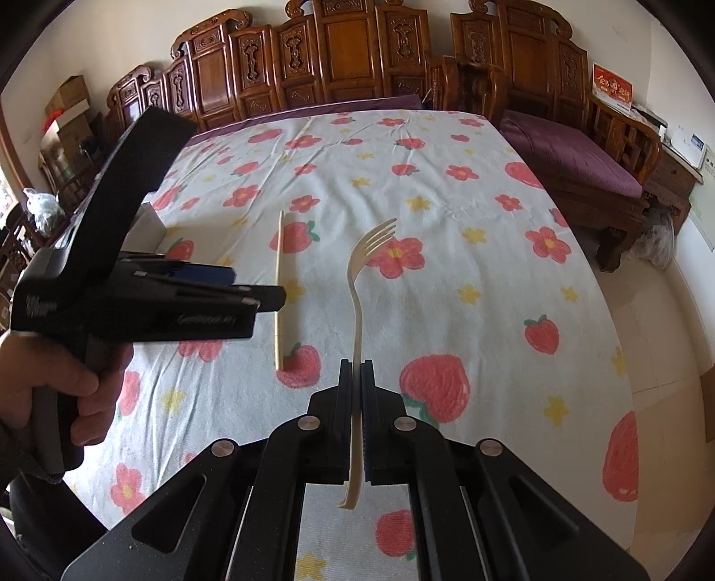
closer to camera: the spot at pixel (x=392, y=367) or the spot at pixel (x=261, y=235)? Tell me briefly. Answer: The spot at pixel (x=392, y=367) is nearer.
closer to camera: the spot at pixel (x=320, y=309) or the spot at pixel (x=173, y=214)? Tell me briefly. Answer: The spot at pixel (x=320, y=309) is nearer.
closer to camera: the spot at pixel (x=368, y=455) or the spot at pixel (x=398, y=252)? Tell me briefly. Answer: The spot at pixel (x=368, y=455) is nearer.
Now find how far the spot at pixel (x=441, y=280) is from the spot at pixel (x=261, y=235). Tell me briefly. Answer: Roughly 194 mm in a straight line.
